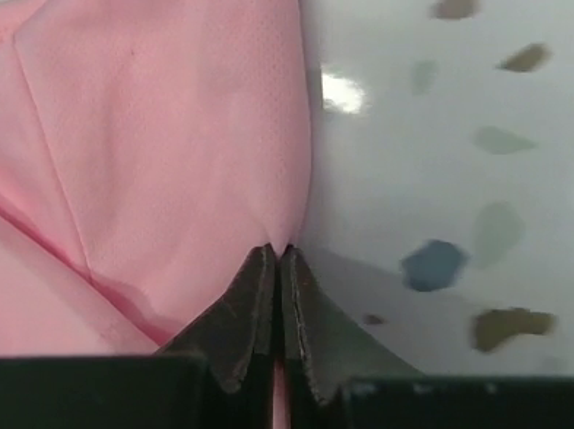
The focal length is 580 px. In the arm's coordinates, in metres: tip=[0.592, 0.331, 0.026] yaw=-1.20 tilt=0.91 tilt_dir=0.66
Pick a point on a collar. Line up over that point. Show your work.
Collar: pixel (270, 184)
Going straight down, the gripper lands at: (279, 261)
Offset right in the image ≈ 0.000 m
Offset up in the image ≈ 0.019 m
Image right, in the arm's axes = (cos(yaw), sin(yaw)) = (cos(-1.20), sin(-1.20)) = (0.362, -0.932)
Image up, in the arm's axes = (-sin(yaw), cos(yaw)) = (0.932, 0.362)
Move = offset right · image right + offset up · image up = 0.000 · (0.362, -0.932) + 0.019 · (0.932, 0.362) = (0.018, 0.007) m
Goal = tip + move = (0.592, 0.331) + (0.018, 0.007) = (0.610, 0.338) m
Distance to move = √(0.018² + 0.007²) = 0.019 m
Lined up already (within 0.02 m)? 0.019 < 0.02, so yes
